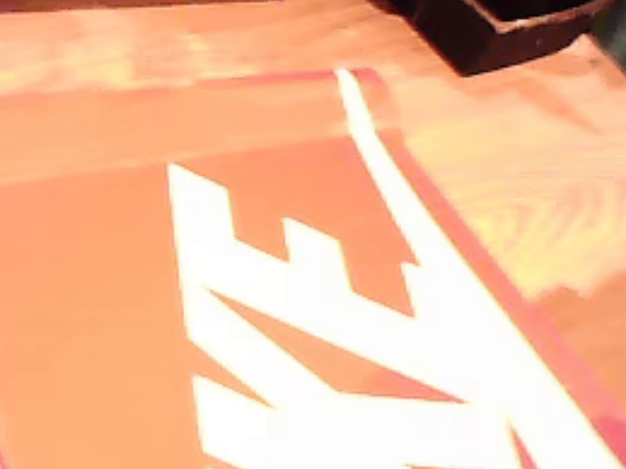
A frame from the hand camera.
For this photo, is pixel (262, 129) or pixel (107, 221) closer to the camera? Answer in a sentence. Between pixel (107, 221) and pixel (262, 129), the nearer to the camera turns out to be pixel (107, 221).
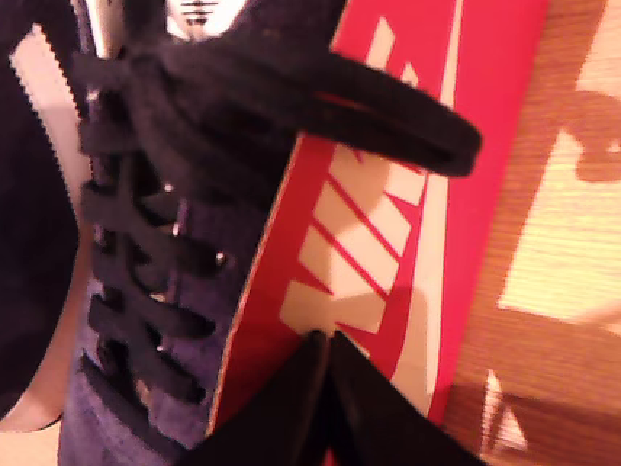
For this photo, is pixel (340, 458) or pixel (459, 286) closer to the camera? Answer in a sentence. Between pixel (459, 286) and pixel (340, 458), the nearer to the camera turns out to be pixel (340, 458).
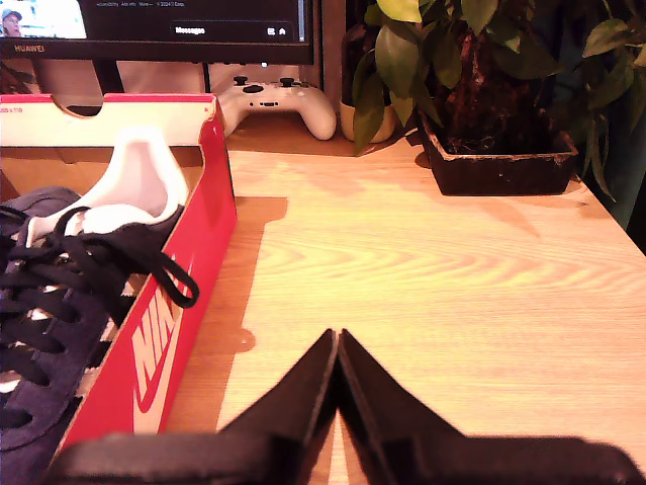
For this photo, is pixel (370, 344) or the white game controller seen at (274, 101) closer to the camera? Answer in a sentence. Between the white game controller seen at (274, 101) and pixel (370, 344), the nearer to the camera turns out to be pixel (370, 344).
